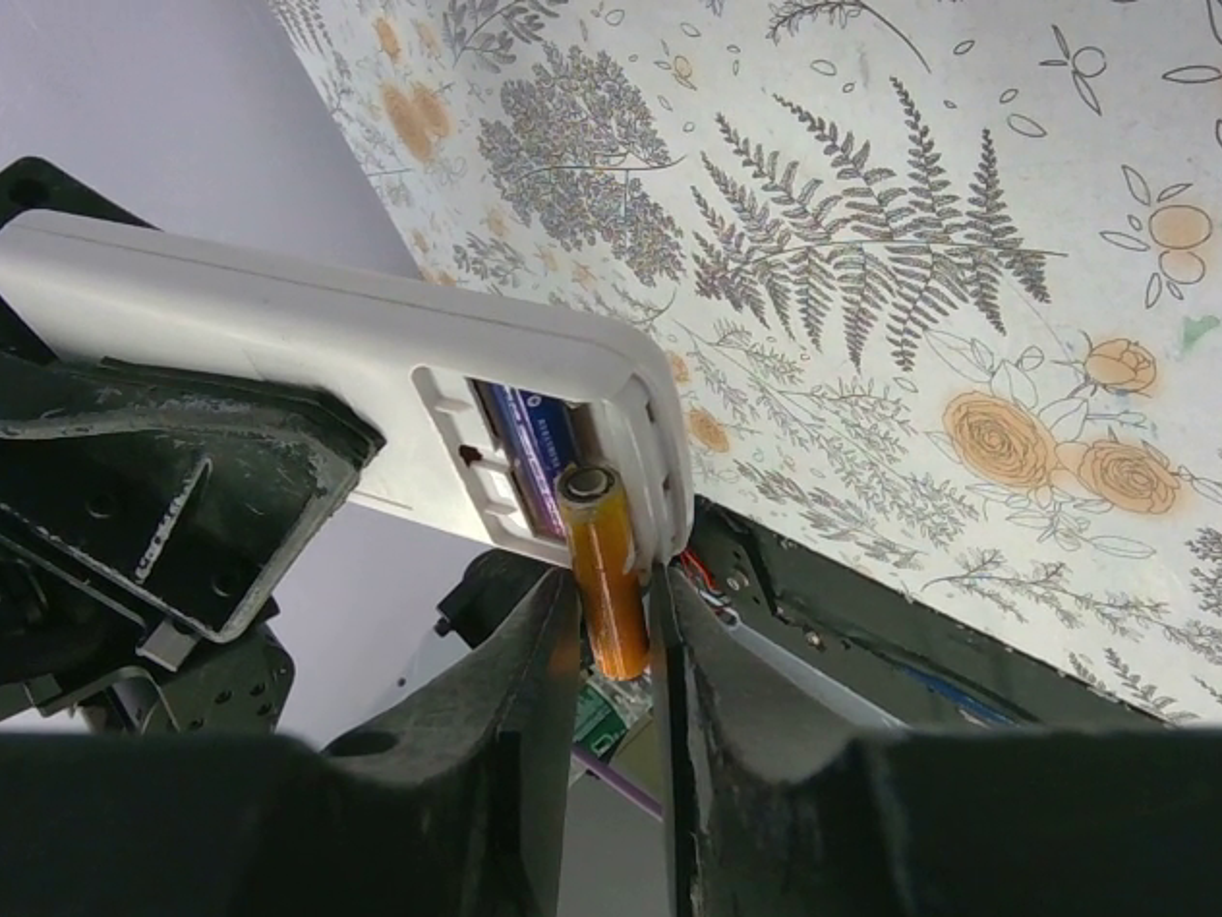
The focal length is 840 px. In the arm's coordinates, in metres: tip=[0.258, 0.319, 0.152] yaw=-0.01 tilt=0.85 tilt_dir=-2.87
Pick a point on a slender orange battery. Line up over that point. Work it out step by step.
Slender orange battery: at (590, 484)
Spot straight below the gripper: (1073, 176)
Gap right in the image ≈ -0.004 m
Gap up in the image ≈ 0.029 m (as if seen from straight overhead; perspective puts the point's pixel below the landing spot)
Image right, in the arm's axes = (cos(yaw), sin(yaw)) = (cos(-0.01), sin(-0.01)) = (1.000, -0.010)
Image up, in the arm's axes = (-sin(yaw), cos(yaw)) = (0.010, 1.000)
Move = gap right · image right + gap up · image up = -0.004 · (1.000, -0.010) + 0.029 · (0.010, 1.000) = (-0.004, 0.029) m
New position = tip + move = (0.258, 0.319) + (-0.004, 0.029) = (0.254, 0.348) m
Length of the move = √((-0.004)² + 0.029²) = 0.029 m
Lined up before moving (within 0.02 m)? 0.029 ≥ 0.02, so no
